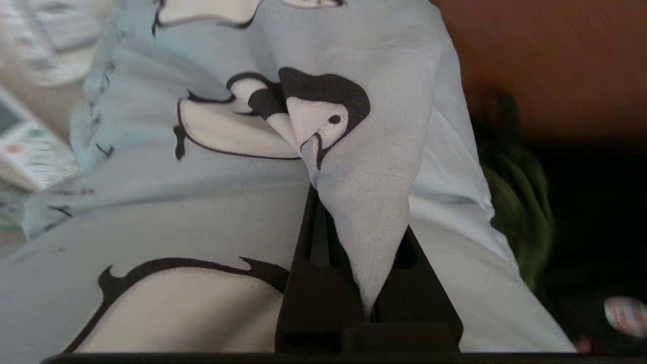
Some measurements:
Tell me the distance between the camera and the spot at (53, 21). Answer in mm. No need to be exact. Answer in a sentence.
It's about 402 mm away.
